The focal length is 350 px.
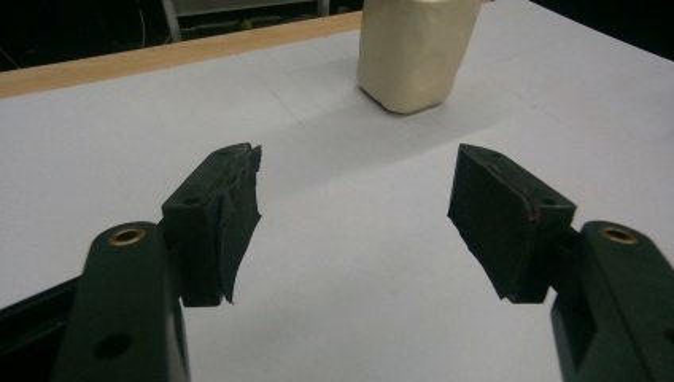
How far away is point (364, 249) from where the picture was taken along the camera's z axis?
0.233 meters

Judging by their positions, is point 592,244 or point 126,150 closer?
point 592,244

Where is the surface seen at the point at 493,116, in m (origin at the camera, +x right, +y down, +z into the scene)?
(0.161, -0.077, 0.354)

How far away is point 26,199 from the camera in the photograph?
23.8 centimetres

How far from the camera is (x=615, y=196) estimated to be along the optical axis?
28.7 cm

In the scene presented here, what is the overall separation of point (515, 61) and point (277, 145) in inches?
13.62

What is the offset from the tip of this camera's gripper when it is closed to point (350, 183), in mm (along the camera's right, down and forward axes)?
(6, -1, 166)

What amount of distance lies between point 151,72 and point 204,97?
7.8 cm

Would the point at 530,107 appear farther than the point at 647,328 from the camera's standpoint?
Yes

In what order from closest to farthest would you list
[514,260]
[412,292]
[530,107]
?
[514,260] → [412,292] → [530,107]

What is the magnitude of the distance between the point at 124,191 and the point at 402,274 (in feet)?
0.676

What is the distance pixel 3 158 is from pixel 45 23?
1473 millimetres

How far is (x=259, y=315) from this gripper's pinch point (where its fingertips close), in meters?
0.126

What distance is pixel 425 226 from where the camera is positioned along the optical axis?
0.250 m

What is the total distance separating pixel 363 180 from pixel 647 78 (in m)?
0.429

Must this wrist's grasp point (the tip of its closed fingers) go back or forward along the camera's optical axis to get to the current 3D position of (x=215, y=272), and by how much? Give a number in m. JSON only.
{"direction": "back", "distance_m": 0.028}

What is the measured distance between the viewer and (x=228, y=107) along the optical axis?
330mm

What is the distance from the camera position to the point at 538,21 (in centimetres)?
54.3

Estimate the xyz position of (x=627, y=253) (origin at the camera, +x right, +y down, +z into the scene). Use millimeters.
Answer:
(56, 12, 66)

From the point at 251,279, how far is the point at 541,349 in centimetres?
17.4

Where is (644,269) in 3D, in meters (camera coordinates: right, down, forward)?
(0.056, 0.014, 0.062)

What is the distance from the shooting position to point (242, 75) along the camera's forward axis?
37.1cm

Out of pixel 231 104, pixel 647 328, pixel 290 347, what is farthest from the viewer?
pixel 231 104

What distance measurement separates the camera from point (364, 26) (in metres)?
0.316

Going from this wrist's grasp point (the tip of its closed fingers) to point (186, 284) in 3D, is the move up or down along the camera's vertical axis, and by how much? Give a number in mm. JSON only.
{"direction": "down", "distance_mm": 26}

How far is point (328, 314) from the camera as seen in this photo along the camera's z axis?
200mm
